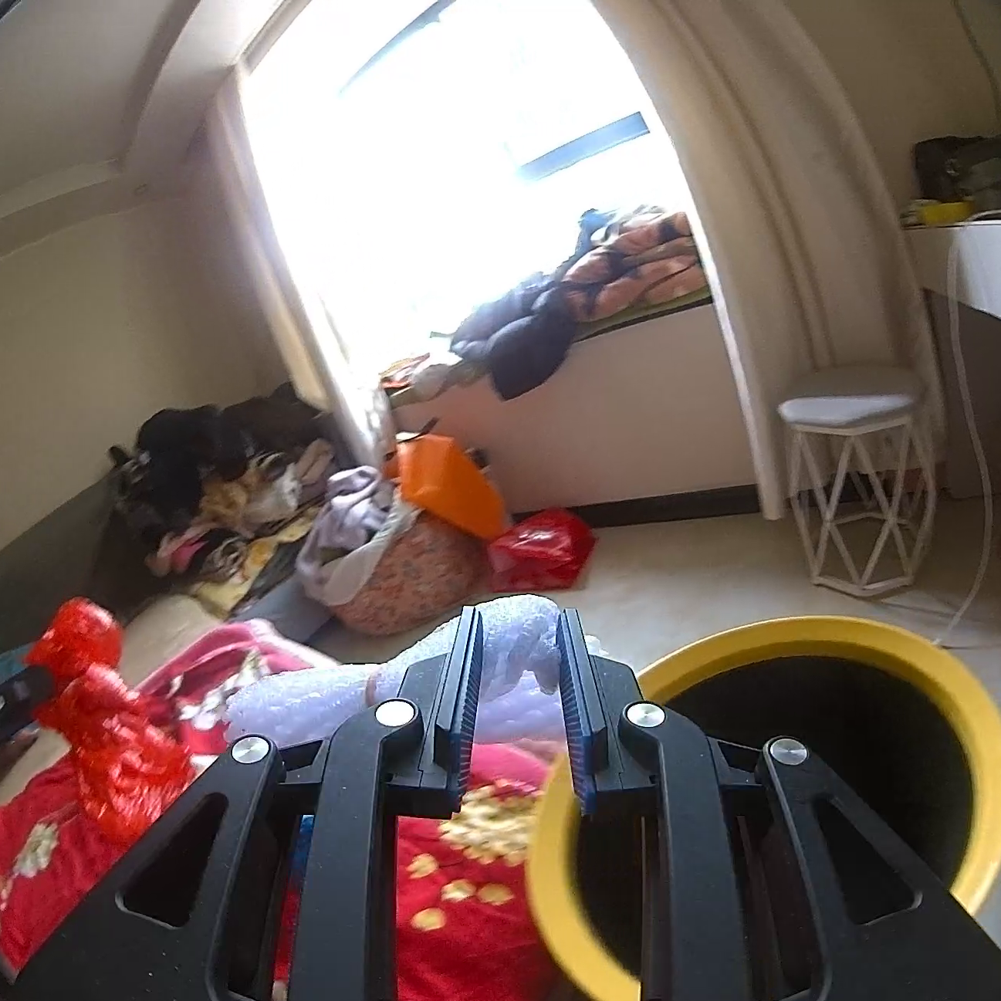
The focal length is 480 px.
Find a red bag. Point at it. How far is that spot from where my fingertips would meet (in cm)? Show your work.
Where the fingertips would meet: at (523, 636), depth ≈ 12.9 cm
Red bag: at (543, 545), depth ≈ 150.4 cm
Forward = object depth - fingertip depth = 150.4 - 12.9 = 137.5 cm
Right of the fingertips ≈ 7.5 cm
Down from the fingertips ≈ 8.7 cm
Total distance = sqrt(forward^2 + right^2 + down^2) = sqrt(137.5^2 + 7.5^2 + 8.7^2) = 138.0 cm
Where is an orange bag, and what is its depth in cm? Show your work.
Location: (451, 481)
Edges: (396, 453), (506, 511)
Apparent size = sqrt((506 - 396)^2 + (511 - 453)^2) = 124 px
True size ≈ 42.7 cm
Depth = focal length * true size / apparent size = 480 * 42.7 / 124 = 165.3 cm
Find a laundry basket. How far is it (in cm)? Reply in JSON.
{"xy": [405, 580], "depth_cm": 148.1}
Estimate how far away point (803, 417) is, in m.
0.788
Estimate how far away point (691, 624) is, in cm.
106.2
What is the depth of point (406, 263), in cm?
221.3
